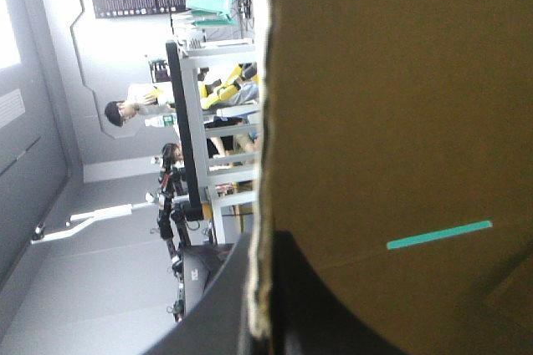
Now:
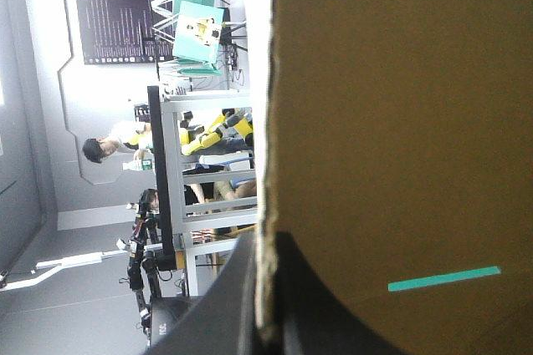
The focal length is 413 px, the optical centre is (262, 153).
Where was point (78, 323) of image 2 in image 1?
[112, 269]
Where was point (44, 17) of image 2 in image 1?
out of view
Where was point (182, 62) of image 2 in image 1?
[196, 13]
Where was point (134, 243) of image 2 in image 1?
[162, 196]
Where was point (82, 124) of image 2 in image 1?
[98, 79]
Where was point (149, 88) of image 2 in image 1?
[167, 45]
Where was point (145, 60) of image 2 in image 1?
[156, 12]
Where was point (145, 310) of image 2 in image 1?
[176, 257]
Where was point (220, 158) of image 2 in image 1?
[238, 109]
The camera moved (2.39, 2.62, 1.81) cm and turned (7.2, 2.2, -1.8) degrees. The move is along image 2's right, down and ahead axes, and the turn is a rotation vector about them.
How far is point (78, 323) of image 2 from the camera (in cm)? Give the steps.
Same point in image 1: (112, 269)
Lens distortion: small
Without the rotation = (112, 269) rotated by (-7.2, -2.2, 1.8) degrees = (82, 324)
Parallax in x = 82 − 78 = 4 px, too small to triangulate
Depth ≈ 395.1 cm
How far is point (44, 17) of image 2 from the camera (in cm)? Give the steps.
Same point in image 1: out of view, so can't triangulate
Depth ≈ 530.4 cm
